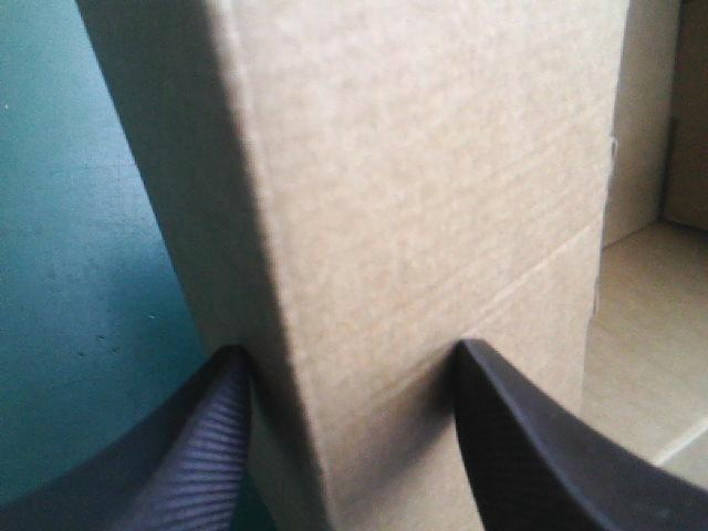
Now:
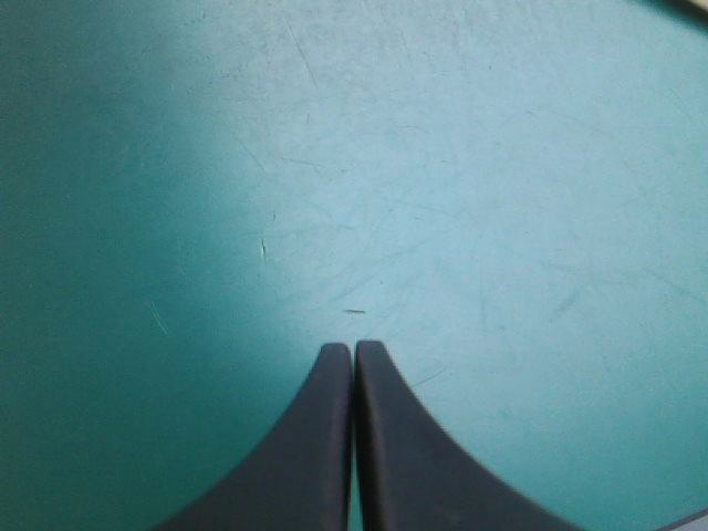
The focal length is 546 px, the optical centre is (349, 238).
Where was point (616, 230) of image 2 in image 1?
out of view
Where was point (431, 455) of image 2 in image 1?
on the gripper
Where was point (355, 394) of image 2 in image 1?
on the gripper
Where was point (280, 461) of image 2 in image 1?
on the gripper
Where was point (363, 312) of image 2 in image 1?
out of view
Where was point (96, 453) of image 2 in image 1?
out of view
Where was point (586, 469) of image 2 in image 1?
out of view
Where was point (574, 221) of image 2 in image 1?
out of view
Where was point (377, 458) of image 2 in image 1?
on the gripper
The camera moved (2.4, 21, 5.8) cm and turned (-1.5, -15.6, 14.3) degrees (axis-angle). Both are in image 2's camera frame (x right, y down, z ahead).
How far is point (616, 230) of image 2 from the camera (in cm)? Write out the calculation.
Same point in image 1: out of view, so can't triangulate
Estimated depth ~ 27.2 cm
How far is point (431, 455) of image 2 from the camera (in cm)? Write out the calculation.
Same point in image 1: it moves with the camera, so can't triangulate
Estimated depth ~ 7.5 cm
